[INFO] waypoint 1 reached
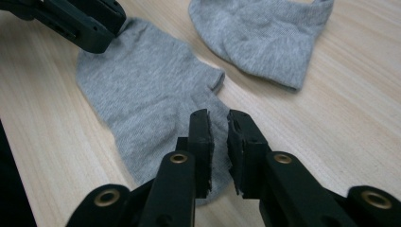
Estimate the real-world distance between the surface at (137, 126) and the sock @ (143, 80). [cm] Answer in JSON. {"result_cm": 3.7}
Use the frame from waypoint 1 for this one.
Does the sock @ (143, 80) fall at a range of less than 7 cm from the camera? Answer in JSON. {"result": false}
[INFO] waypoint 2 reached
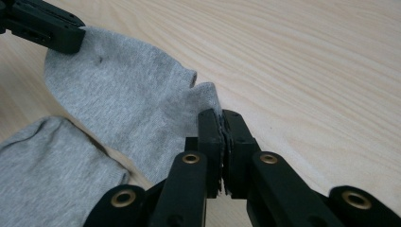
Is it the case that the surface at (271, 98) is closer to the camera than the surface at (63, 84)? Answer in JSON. {"result": false}
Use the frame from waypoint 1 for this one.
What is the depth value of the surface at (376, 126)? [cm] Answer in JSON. {"result_cm": 12.2}
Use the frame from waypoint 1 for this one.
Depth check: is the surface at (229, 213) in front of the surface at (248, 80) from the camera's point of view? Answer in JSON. {"result": true}
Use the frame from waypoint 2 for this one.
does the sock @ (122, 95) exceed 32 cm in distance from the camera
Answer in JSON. {"result": false}
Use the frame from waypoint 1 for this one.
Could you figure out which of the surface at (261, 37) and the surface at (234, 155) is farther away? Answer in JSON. {"result": "surface at (261, 37)"}
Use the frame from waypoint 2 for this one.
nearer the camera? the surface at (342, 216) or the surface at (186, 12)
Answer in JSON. {"result": "surface at (342, 216)"}
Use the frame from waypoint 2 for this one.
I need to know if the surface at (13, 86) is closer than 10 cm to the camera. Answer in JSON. {"result": false}
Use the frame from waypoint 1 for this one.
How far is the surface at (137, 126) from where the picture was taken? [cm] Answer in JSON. {"result_cm": 12.4}
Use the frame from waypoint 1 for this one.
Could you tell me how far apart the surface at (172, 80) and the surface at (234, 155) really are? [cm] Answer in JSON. {"result_cm": 8.0}
